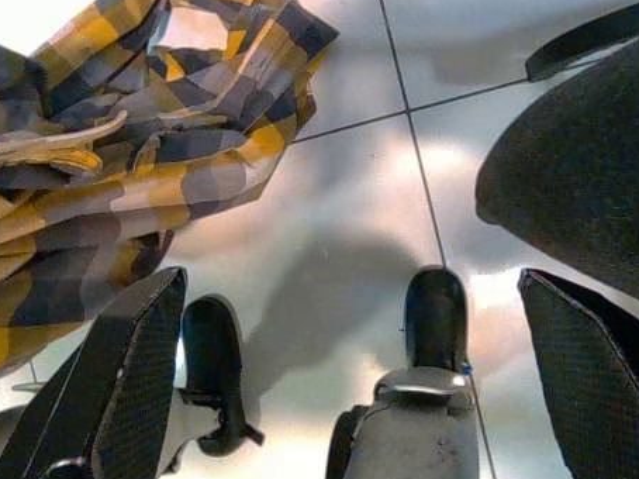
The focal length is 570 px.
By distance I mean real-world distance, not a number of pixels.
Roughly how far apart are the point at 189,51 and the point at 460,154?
0.352 meters

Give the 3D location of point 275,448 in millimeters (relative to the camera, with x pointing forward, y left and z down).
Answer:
(709, 55, 255)

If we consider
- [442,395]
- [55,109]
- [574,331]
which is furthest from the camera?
[55,109]

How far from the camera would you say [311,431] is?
699 millimetres

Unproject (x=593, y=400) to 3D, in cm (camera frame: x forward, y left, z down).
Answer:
(8.9, -4.2, 2.5)

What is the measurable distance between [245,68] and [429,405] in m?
0.384

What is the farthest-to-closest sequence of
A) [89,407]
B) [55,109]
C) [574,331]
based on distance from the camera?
1. [55,109]
2. [574,331]
3. [89,407]

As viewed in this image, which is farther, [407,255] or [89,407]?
[407,255]

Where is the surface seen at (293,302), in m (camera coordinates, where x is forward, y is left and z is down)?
(0.691, 0.032, 0.074)

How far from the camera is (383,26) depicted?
2.127ft

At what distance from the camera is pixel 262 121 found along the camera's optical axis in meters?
0.588

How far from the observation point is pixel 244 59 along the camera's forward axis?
589 millimetres

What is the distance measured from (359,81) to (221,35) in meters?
0.183

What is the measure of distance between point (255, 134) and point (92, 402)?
20.41 inches

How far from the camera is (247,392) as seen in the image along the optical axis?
2.336 ft

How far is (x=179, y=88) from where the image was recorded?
0.604 m

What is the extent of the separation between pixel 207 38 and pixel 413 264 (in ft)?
1.220

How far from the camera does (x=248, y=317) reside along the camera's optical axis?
27.71 inches

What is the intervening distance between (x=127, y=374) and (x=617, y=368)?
70mm

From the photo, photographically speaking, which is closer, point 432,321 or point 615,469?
point 615,469

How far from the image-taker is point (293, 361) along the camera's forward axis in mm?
697

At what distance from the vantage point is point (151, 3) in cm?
65.0

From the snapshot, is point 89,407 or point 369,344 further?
point 369,344
